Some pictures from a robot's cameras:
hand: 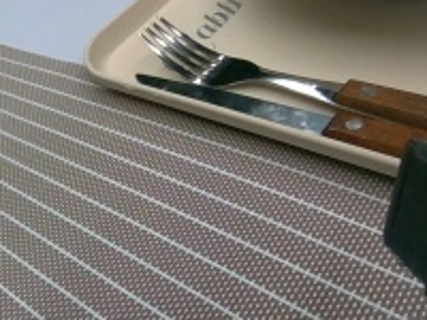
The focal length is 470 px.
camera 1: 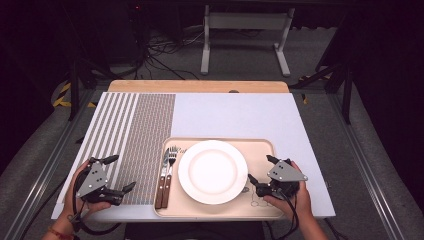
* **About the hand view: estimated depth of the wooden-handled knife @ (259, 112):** 0.206 meters.
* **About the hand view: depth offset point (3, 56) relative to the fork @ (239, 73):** 0.073 meters.
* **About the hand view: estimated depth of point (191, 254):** 0.168 meters.
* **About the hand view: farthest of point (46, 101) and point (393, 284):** Point (46, 101).
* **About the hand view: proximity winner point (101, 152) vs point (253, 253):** Point (253, 253).
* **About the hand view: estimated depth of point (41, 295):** 0.164 meters.
